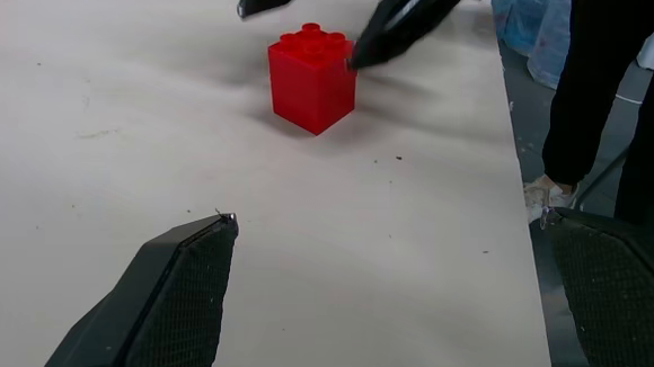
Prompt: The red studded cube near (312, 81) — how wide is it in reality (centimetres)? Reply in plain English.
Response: The red studded cube near (312, 81) measures 4.2 centimetres across.

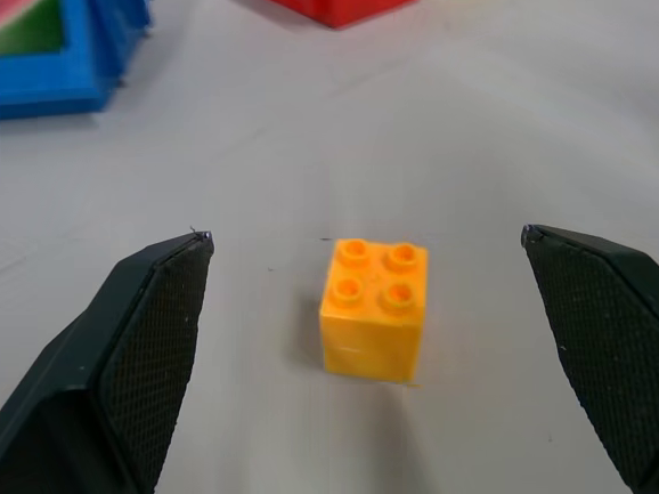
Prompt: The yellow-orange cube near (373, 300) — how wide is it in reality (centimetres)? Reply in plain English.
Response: The yellow-orange cube near (373, 300) measures 3.0 centimetres across.

